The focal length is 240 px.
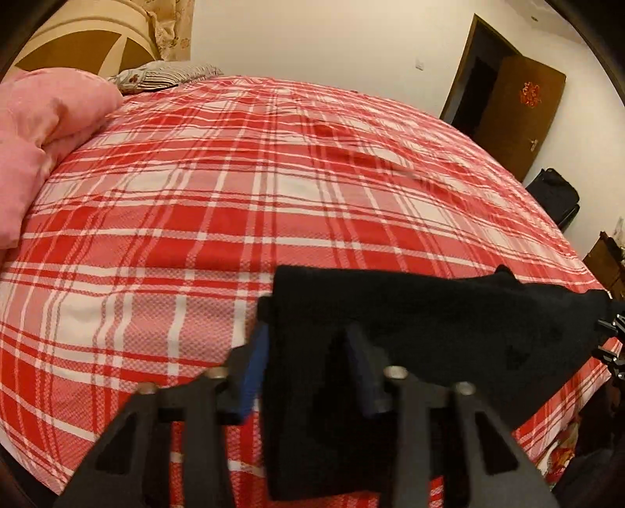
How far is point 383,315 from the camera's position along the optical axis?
136 millimetres

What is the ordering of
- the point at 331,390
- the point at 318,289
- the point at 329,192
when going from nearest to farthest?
the point at 331,390, the point at 318,289, the point at 329,192

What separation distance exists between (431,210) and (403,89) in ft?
7.626

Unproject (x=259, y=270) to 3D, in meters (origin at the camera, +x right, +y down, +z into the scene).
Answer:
(-0.032, 0.003, 0.163)

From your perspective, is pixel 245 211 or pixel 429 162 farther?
pixel 429 162

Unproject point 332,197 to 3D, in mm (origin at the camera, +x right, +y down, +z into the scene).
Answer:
(28, -71, 238)

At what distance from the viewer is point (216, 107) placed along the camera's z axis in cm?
40.8

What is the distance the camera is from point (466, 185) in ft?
1.375

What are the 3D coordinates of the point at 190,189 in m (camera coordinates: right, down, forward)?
(-0.112, -0.075, 0.206)

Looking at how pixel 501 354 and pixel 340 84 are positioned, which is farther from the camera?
pixel 340 84

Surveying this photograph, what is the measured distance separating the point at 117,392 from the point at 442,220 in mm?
355

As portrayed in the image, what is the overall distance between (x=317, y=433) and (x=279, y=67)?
2257mm

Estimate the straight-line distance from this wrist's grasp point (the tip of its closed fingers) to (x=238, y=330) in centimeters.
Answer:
3.9

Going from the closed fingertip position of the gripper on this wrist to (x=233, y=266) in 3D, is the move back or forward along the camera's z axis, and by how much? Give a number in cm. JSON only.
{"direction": "forward", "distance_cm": 3.0}

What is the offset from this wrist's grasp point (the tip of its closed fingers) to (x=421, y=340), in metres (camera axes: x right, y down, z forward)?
(0.075, 0.013, 0.006)

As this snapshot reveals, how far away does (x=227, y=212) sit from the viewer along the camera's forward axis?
0.194m

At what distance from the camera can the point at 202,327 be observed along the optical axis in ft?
0.424

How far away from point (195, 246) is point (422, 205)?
0.266 m

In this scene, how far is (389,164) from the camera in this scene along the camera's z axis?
1.058 feet

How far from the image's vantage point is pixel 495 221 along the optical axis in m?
0.335

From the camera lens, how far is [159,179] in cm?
20.9

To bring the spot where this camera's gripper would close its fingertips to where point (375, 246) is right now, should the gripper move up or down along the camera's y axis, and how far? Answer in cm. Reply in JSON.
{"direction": "up", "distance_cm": 5.2}

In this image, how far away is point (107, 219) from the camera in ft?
0.529

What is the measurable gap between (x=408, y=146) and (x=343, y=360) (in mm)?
541

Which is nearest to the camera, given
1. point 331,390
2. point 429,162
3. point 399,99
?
point 331,390

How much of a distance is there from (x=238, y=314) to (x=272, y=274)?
3.9 cm

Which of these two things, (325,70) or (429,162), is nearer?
(429,162)
